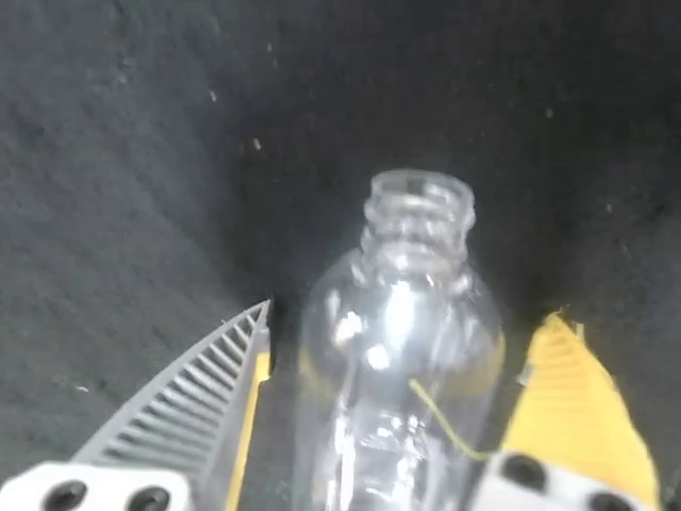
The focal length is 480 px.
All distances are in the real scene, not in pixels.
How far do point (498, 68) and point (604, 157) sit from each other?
0.103 ft

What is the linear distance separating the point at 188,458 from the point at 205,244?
0.171 ft

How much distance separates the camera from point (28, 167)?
113 millimetres

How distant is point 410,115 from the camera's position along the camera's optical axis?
105mm

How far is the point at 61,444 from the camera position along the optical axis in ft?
0.488

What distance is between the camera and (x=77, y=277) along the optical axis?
0.124 meters

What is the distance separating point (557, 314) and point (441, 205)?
4.6 cm

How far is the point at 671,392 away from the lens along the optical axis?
132 millimetres

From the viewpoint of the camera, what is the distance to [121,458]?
0.081m

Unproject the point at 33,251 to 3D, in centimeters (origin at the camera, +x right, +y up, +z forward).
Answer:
(-7.4, 0.0, 12.2)

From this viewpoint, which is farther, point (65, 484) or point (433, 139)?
point (433, 139)

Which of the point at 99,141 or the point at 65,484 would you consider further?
the point at 99,141

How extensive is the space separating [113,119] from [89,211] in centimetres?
2.4

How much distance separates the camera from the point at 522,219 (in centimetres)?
11.3

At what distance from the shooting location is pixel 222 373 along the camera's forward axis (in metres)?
0.103

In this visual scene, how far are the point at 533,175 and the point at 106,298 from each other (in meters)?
0.109

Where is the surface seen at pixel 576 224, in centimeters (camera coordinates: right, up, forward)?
(5.8, 0.6, 11.3)

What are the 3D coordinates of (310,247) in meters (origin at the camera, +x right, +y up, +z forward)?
(-0.004, 0.001, 0.119)

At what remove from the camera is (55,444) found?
0.149 metres

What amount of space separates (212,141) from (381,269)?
0.048m
